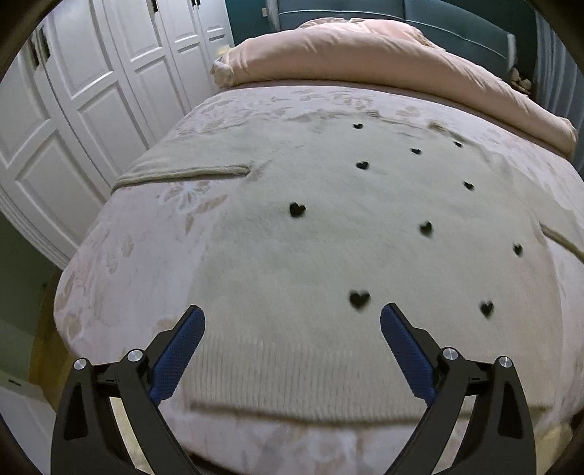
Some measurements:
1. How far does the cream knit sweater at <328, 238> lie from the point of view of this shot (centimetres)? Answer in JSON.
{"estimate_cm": 24.6}
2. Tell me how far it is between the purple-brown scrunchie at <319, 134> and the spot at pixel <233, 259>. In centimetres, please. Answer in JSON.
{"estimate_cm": null}
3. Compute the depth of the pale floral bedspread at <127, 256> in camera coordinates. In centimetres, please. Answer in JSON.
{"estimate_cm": 26.7}
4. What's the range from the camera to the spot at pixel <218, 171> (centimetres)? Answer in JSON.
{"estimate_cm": 34.9}
